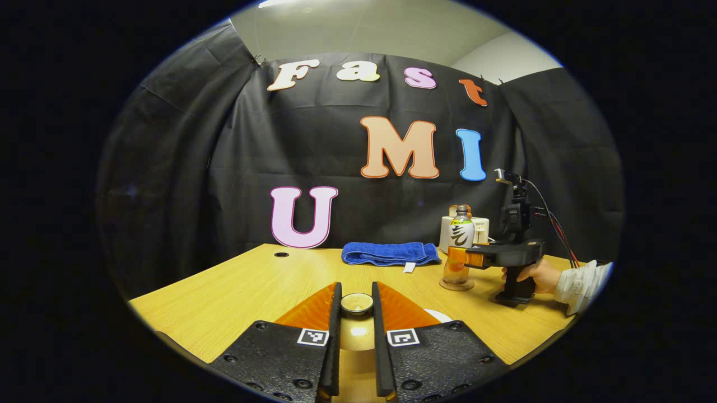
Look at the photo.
the depth at the surface at (x=296, y=223)?
Approximately 0.738 meters
the depth at the wooden table located at (x=241, y=291)?
Approximately 0.266 meters
the depth at the coaster located at (x=455, y=287)?
Approximately 0.315 meters
the depth at the folded blue towel located at (x=391, y=253)?
Approximately 0.575 meters
the depth at the surface at (x=218, y=262)?
Approximately 0.594 meters
the depth at the surface at (x=298, y=88)?
Approximately 0.739 meters
Estimate depth: the surface at (x=301, y=297).
Approximately 0.295 meters
which one closer to camera, the surface at (x=472, y=280) or the surface at (x=439, y=170)?
The surface at (x=472, y=280)
